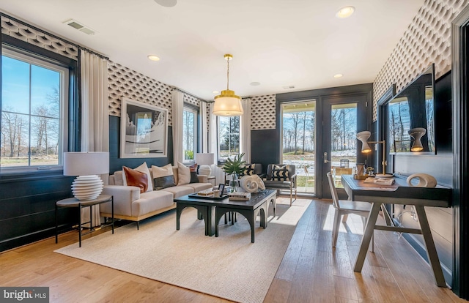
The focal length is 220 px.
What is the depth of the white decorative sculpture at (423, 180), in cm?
188.8
